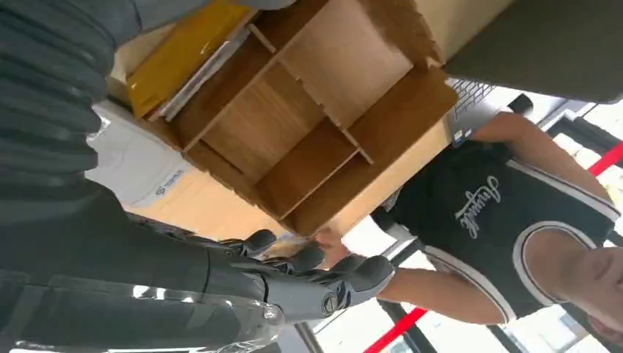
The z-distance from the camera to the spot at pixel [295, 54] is 26.1 centimetres.
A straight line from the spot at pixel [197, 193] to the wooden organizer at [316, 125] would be 16.3 centimetres long.
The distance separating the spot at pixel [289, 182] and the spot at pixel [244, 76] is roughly 10.5 centimetres.
